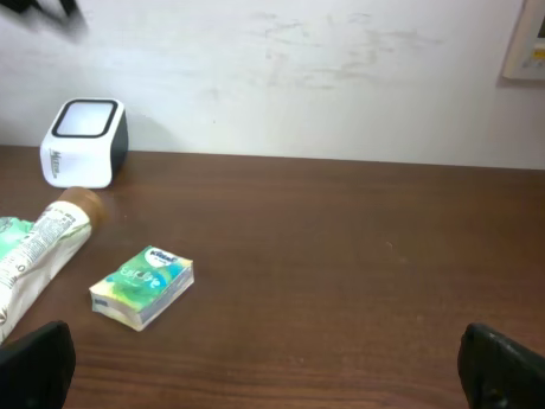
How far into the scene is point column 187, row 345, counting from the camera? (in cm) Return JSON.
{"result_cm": 29.6}

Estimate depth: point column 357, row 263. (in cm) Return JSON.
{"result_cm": 39.7}

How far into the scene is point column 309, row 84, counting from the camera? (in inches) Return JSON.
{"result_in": 22.7}

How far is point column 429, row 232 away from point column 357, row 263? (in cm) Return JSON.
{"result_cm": 11.6}

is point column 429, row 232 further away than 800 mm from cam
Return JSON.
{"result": false}

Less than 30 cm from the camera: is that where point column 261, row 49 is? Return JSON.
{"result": false}

